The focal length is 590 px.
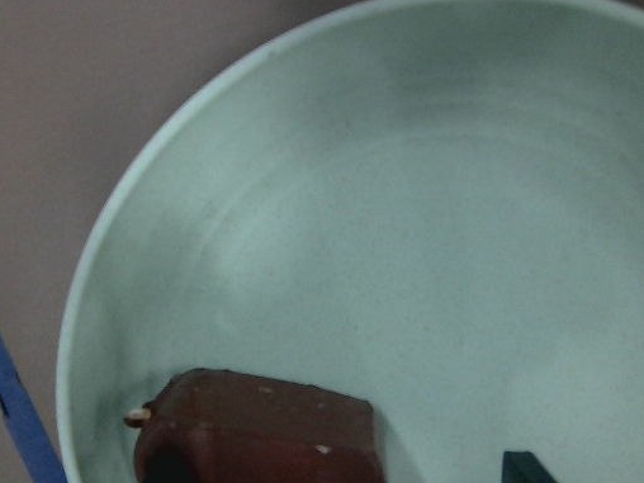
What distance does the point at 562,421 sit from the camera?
166 mm

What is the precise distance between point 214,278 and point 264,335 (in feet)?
0.069

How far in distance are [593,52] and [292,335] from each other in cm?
10.1

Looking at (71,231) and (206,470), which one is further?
(71,231)

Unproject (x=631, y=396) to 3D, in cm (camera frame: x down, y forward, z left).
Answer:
(4.3, 16.5, -8.6)

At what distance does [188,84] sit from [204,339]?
6.8 centimetres

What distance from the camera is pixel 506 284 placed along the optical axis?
0.160m

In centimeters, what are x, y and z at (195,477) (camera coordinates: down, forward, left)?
(5.3, 13.0, 2.8)

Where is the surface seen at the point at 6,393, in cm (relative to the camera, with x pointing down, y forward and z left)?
(4.4, 16.5, 9.1)

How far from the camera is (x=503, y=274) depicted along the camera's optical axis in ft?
0.524

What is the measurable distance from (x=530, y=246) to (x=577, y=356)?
1.34 inches

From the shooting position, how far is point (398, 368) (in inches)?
6.41

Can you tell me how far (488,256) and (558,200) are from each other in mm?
23

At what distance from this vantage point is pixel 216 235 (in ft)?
0.501

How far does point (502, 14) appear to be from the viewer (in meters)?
0.134

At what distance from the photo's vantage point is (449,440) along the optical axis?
16.6cm

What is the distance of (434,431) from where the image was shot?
0.166 m

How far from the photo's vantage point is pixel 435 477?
16.8 cm

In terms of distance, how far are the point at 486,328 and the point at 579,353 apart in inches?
1.05

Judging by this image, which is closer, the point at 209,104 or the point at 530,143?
the point at 209,104

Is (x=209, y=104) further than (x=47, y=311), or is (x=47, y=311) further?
(x=47, y=311)
